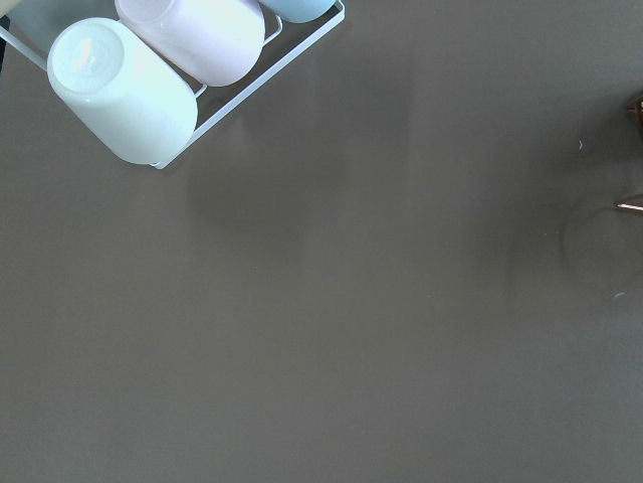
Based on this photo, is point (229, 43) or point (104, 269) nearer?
point (229, 43)

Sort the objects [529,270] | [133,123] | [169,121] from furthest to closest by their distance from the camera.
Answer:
[529,270]
[169,121]
[133,123]

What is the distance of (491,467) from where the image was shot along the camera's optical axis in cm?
40.2

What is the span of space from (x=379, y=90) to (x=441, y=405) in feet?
0.945

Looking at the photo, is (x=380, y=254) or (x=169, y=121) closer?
(x=169, y=121)

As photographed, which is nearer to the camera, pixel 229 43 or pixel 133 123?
pixel 133 123

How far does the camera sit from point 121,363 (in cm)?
42.1

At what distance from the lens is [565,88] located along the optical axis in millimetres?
425

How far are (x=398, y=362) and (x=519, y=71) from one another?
0.286 meters

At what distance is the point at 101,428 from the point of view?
16.42 inches

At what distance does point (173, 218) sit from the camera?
0.430 metres

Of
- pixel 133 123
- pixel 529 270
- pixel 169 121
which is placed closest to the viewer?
pixel 133 123

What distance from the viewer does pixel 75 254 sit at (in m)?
0.430

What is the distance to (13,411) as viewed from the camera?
0.421 m

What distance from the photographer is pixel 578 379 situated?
1.330ft

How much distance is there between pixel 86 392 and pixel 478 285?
364 millimetres

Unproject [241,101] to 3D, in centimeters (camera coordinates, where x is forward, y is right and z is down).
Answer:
(43.6, -7.5, -13.3)

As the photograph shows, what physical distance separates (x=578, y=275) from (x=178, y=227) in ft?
1.184

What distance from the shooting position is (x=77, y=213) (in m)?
0.433

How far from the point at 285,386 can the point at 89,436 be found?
18.1cm

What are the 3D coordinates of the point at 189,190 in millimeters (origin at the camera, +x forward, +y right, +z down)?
(431, -122, -49)

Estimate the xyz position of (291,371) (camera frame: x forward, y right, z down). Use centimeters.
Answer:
(41.5, -2.7, 11.3)

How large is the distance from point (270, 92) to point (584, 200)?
0.300 metres
